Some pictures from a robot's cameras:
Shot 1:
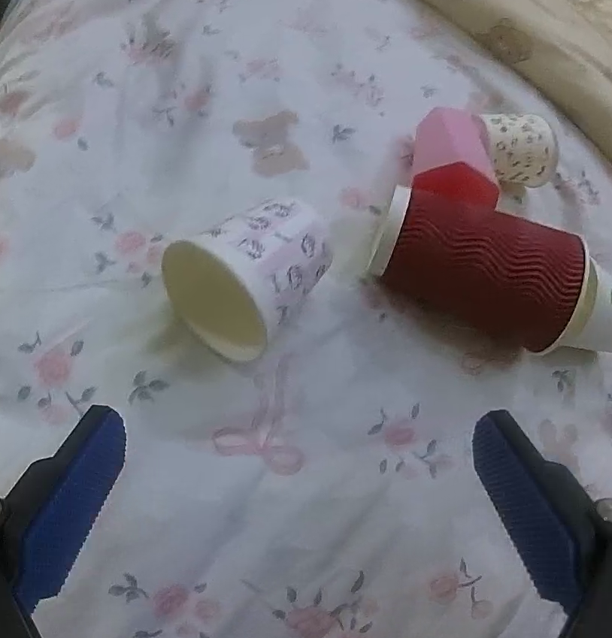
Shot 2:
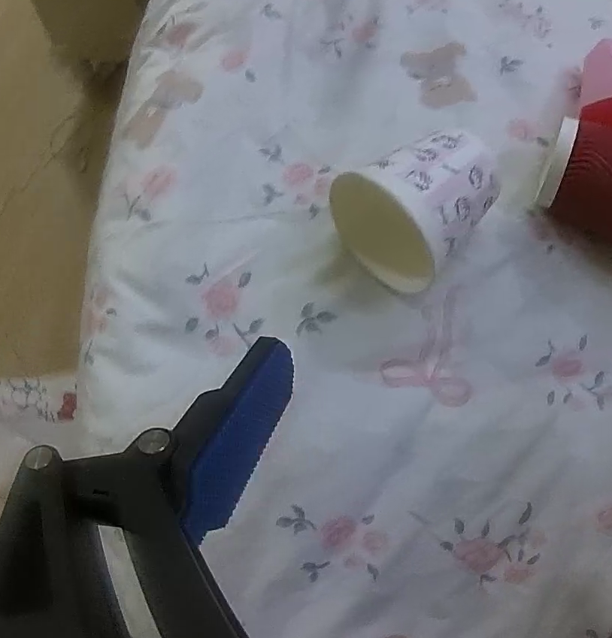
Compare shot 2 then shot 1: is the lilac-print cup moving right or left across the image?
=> Left.
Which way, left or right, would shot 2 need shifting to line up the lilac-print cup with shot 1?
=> Left.
